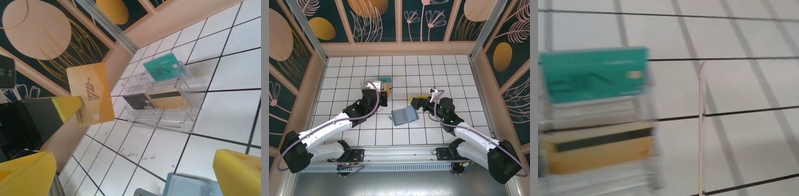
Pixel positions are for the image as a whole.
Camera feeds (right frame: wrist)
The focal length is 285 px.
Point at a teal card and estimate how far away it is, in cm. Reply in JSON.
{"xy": [596, 75], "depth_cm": 24.6}
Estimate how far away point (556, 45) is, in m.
0.38
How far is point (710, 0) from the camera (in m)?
0.53
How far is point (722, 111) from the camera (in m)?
0.39
